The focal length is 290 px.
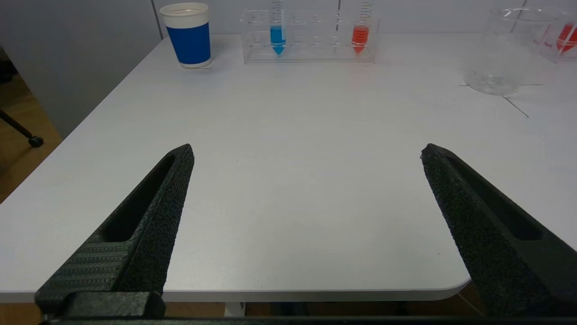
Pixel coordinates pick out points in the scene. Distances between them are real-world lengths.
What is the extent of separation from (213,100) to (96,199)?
205 millimetres

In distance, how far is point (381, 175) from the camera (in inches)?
11.80

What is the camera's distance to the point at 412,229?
0.25 m

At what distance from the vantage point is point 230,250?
237mm

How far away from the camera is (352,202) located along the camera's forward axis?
0.27 metres

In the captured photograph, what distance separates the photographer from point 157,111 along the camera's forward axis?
1.328 feet

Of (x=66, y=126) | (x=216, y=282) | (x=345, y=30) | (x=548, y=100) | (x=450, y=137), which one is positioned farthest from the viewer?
(x=66, y=126)

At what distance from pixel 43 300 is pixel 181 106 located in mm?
383

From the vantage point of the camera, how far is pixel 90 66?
0.78 metres

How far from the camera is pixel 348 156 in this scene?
32.3 cm

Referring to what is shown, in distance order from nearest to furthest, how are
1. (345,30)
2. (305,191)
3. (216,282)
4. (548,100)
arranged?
1. (216,282)
2. (305,191)
3. (548,100)
4. (345,30)

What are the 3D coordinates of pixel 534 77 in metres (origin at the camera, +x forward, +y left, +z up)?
(0.468, -0.405, 0.134)

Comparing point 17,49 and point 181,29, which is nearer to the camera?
point 181,29

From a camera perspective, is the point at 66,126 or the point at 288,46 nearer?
the point at 288,46

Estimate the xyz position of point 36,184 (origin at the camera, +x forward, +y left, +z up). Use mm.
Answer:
(301, 260, -26)

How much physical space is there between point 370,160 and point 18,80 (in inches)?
114.06

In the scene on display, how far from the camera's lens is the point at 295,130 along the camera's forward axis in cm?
36.4

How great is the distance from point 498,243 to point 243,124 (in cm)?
32.8

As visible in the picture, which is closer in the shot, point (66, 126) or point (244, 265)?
point (244, 265)

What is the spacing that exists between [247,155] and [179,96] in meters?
0.18

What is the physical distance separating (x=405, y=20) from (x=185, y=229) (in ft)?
2.13

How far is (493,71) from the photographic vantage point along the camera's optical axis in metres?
0.42

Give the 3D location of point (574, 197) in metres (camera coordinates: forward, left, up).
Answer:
(0.274, -0.274, -0.035)
